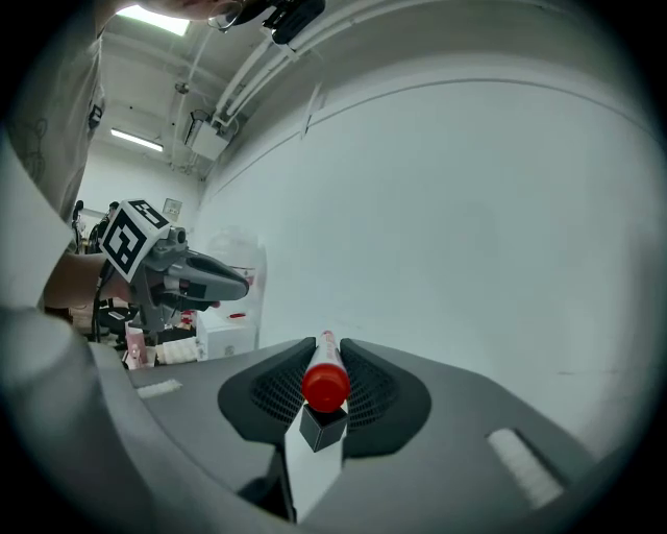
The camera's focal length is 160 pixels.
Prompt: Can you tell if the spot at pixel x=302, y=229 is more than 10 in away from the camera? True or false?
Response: true

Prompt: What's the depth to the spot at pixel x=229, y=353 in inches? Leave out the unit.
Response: 26.5

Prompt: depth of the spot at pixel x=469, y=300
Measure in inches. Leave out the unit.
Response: 12.6

